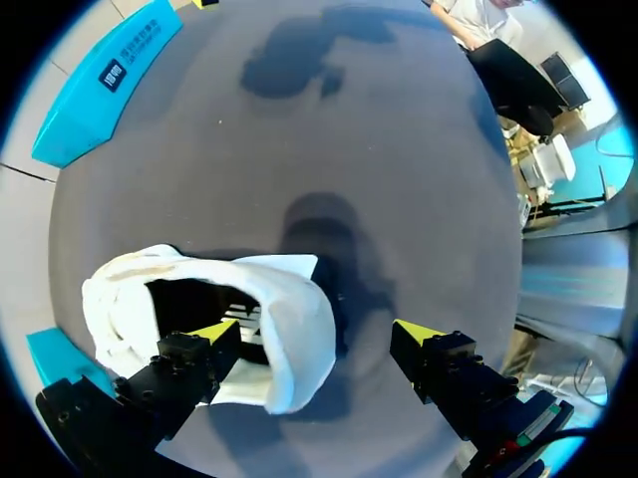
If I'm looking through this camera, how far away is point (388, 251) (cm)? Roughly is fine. 19 cm
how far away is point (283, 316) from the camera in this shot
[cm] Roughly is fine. 8 cm
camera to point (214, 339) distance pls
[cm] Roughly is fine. 7 cm
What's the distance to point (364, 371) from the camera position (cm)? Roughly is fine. 18 cm
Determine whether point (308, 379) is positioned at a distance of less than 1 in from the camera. no
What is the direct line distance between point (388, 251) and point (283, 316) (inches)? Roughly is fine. 5 in
